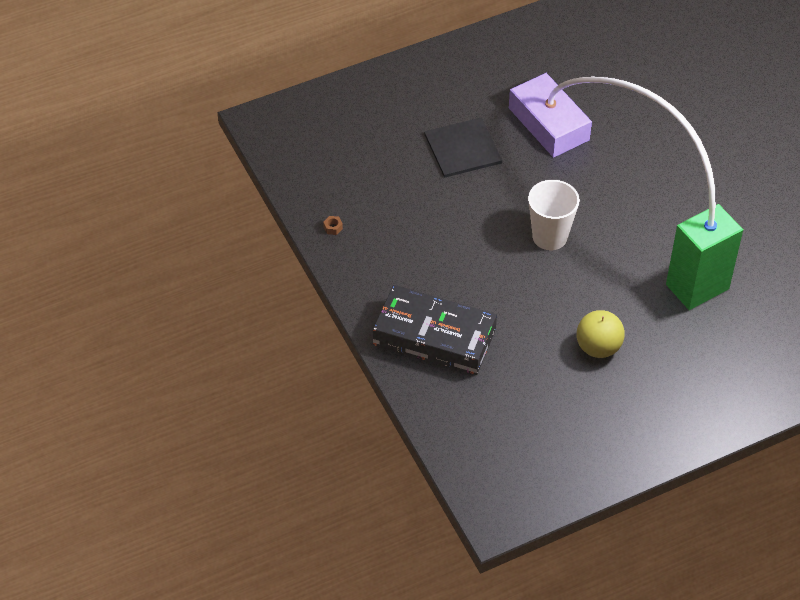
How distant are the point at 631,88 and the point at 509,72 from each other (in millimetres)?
411

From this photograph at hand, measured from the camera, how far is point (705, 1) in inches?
121.90

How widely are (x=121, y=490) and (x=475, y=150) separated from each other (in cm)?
95.1

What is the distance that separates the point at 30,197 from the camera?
3724 millimetres

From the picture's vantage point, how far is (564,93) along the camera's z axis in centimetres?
290.1

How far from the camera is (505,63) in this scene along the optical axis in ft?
9.865

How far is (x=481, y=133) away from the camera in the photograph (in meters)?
2.903

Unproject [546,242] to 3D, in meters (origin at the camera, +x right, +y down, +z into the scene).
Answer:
(0.221, -0.087, 2.751)

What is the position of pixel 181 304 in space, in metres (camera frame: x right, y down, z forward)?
(-0.426, 0.009, 3.559)

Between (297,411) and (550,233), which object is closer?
(550,233)

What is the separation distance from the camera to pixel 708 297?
2.702 m

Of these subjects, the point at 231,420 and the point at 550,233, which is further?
the point at 231,420

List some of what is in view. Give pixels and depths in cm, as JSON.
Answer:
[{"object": "box", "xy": [434, 329], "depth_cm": 262.9}, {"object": "nut", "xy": [333, 221], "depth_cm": 279.3}]

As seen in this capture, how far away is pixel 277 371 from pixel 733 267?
108.2 cm

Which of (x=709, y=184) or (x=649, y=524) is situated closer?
(x=709, y=184)

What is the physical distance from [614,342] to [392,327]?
31.9 cm

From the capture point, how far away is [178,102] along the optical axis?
388.5 centimetres

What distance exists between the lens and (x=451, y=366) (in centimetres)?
263.3
